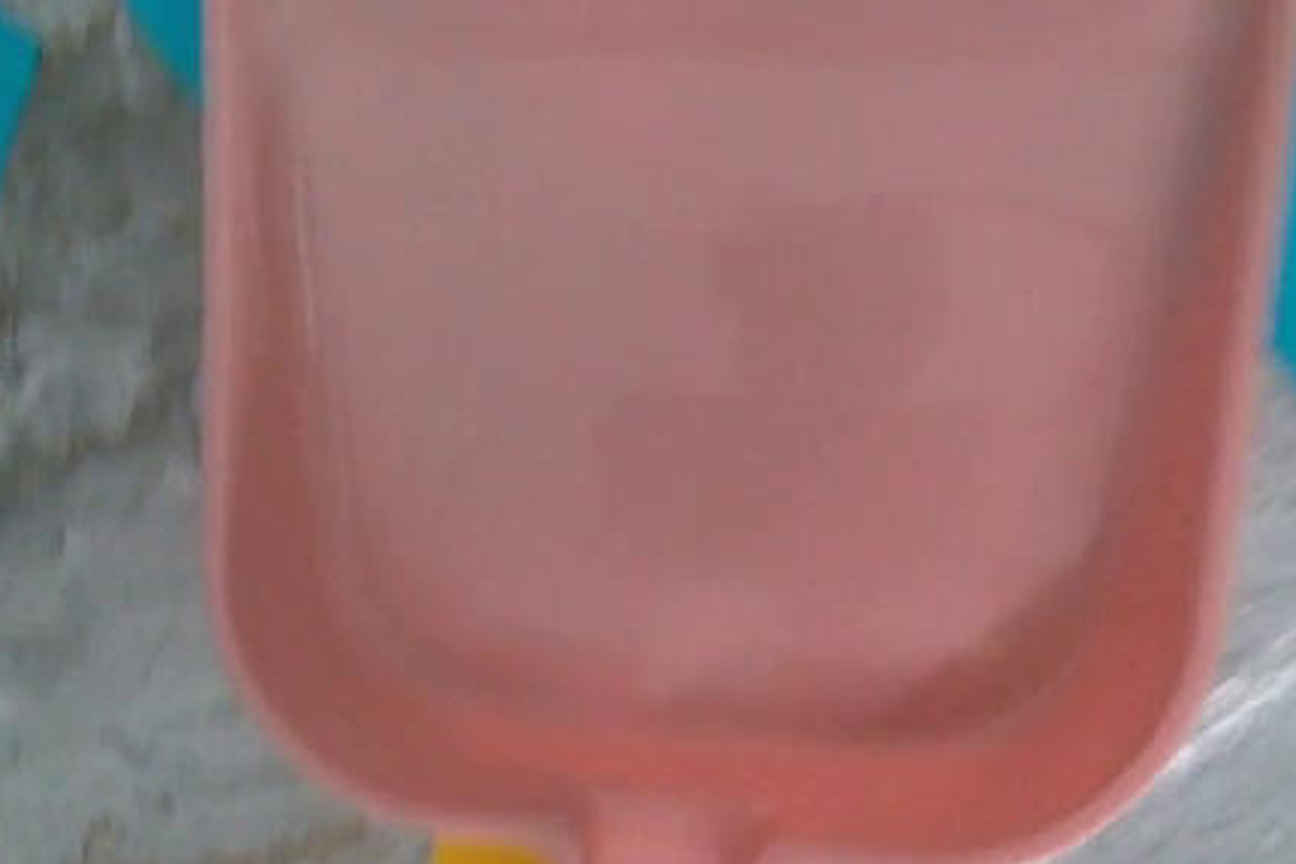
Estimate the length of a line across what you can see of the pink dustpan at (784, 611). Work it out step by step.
Physical size ≈ 13.6 cm
Endpoints: (219, 604), (1215, 618)
Size in pixels = √((1215 - 219)² + (618 - 604)²) = 996 px
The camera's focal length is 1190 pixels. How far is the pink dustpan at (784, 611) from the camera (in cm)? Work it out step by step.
Distance from the camera = focal length × physical size / size in pixels = 1190 × 13.6 / 996 = 16.2 cm
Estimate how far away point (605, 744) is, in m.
0.19
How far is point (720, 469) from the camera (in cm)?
18.2
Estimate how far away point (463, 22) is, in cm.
17.1
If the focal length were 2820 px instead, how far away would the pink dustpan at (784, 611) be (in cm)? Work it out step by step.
Distance from the camera = focal length × physical size / size in pixels = 2820 × 13.6 / 996 = 38.5 cm
